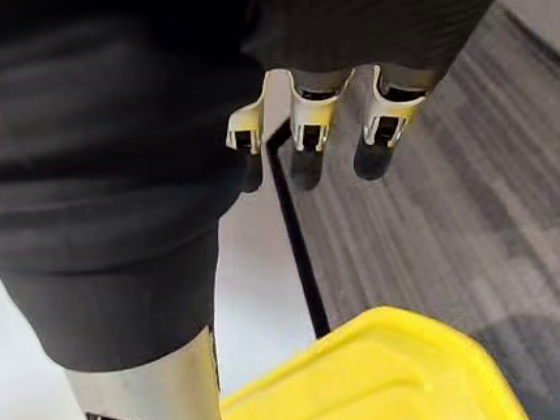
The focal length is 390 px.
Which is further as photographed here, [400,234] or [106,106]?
[400,234]

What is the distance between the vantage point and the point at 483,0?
7.5cm

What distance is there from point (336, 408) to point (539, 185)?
53.9 centimetres

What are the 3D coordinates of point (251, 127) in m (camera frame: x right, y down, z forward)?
(-0.010, -0.029, 0.145)

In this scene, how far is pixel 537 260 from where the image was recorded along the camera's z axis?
23.37 inches

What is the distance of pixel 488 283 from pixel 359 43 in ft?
2.12

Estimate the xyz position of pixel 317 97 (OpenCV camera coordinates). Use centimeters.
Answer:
(1.4, -4.1, 15.6)

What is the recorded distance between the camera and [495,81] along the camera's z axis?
0.75 metres

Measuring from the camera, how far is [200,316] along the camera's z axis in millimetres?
63

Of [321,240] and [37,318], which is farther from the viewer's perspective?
[321,240]

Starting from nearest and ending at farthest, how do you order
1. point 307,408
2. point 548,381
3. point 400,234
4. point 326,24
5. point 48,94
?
1. point 48,94
2. point 326,24
3. point 307,408
4. point 548,381
5. point 400,234

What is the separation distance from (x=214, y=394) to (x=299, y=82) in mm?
110

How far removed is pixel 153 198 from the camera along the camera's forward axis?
5.1cm

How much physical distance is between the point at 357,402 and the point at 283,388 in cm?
6.7

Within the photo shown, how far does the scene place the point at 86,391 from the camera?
6.1cm

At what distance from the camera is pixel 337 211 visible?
91.2 centimetres

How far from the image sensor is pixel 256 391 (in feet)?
1.01

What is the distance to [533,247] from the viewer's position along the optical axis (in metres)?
0.60

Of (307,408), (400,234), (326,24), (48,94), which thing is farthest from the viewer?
(400,234)

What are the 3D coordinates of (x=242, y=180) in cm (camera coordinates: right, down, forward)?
(-0.6, -0.5, 6.7)

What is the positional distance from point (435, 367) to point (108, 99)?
0.23m

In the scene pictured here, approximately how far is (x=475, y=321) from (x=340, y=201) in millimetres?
391

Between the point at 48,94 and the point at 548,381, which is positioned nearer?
the point at 48,94
